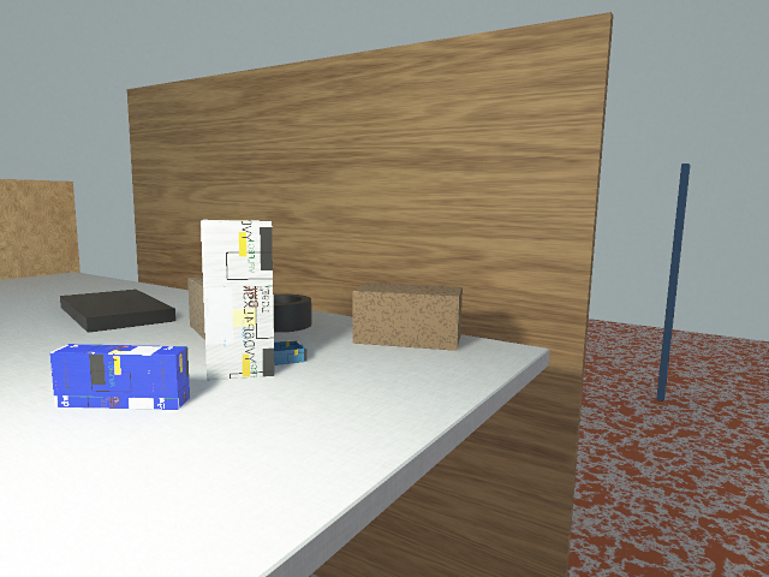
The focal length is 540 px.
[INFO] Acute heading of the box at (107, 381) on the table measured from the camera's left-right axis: 1°
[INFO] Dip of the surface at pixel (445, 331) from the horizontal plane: 90°
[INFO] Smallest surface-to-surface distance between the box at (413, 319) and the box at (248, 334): 16.7 centimeters
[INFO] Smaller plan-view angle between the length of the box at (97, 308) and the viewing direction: 40°
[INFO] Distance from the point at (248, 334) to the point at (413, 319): 26.8 centimeters
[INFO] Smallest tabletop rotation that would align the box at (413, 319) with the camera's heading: 79°
